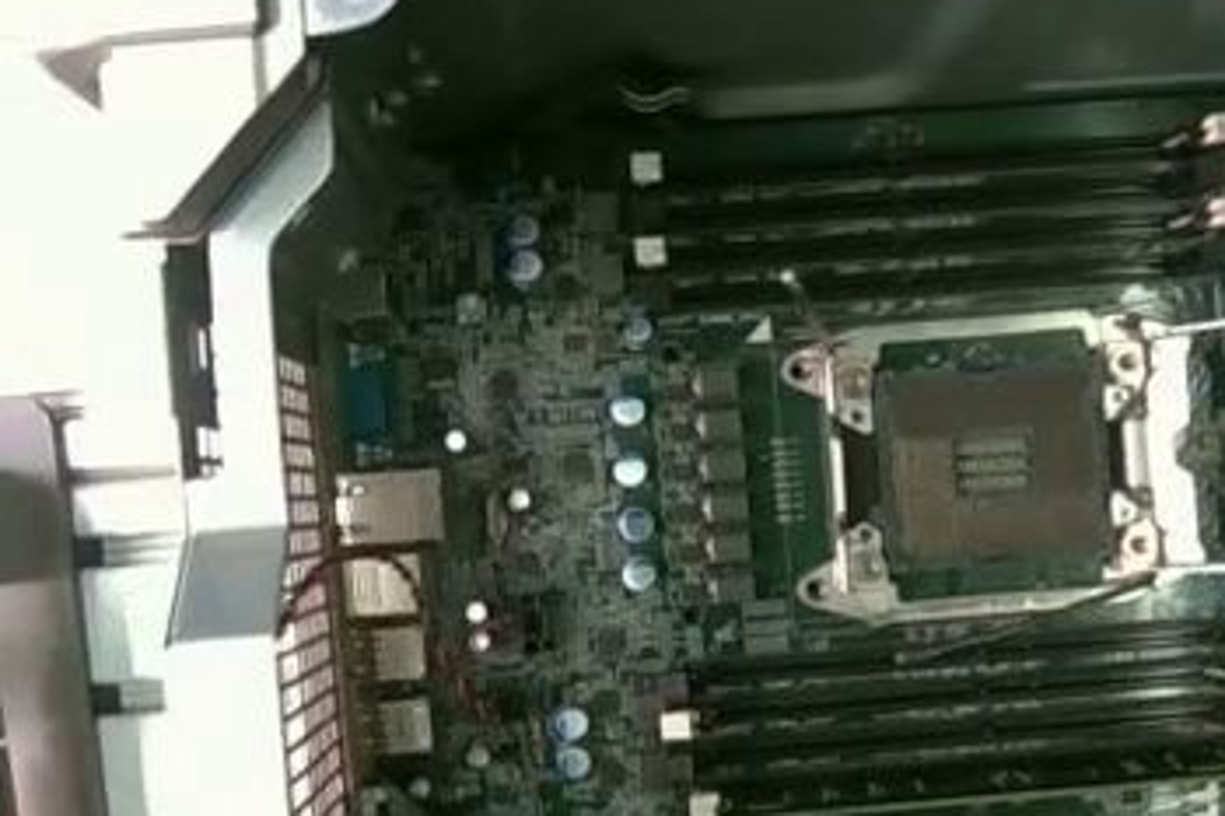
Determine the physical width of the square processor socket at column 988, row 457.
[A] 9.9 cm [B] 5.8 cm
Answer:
B
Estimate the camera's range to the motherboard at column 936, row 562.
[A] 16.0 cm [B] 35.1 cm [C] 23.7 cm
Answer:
B
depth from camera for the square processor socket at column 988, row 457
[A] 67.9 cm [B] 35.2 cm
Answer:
B
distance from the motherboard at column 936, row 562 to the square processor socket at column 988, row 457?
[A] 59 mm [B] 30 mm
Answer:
B
